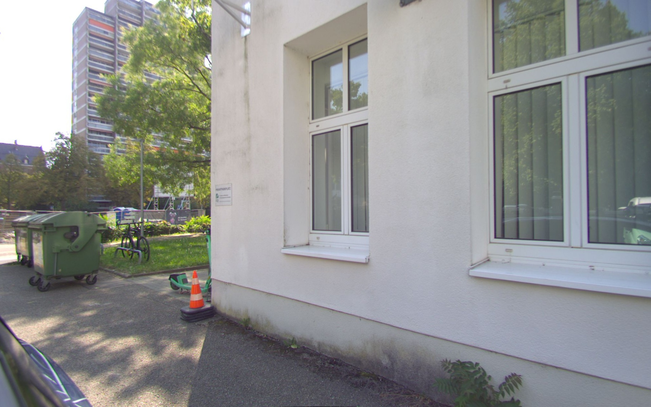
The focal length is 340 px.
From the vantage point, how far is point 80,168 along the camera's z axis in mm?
47263

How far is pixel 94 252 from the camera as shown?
6.69 m

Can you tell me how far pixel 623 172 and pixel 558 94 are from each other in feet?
2.57

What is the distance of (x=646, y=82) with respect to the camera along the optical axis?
2511 millimetres

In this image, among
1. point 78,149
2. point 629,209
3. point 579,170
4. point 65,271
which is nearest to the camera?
point 579,170

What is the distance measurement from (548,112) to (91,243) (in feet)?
25.0

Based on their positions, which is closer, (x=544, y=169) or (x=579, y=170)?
(x=579, y=170)

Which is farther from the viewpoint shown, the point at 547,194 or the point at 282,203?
the point at 282,203

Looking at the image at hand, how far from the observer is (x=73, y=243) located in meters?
6.38

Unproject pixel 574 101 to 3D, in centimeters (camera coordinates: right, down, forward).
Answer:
(207, -80, 275)

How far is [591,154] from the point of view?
2290 mm

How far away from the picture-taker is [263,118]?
13.2 ft

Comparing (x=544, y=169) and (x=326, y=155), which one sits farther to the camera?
(x=326, y=155)

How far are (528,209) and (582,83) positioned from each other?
105cm

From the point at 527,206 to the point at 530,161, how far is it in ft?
1.22

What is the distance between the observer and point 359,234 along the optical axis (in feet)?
11.6

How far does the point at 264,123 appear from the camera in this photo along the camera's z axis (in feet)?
13.2

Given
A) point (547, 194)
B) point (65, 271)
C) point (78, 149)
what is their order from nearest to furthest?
point (547, 194) → point (65, 271) → point (78, 149)

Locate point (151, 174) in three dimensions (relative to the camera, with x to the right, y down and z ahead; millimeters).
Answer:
(-9324, -1497, 18621)

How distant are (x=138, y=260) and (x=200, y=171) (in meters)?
14.7

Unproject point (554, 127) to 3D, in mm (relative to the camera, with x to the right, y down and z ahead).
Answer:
(1976, -616, 2850)

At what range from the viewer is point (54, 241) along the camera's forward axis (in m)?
6.25

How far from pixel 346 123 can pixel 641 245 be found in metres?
2.57
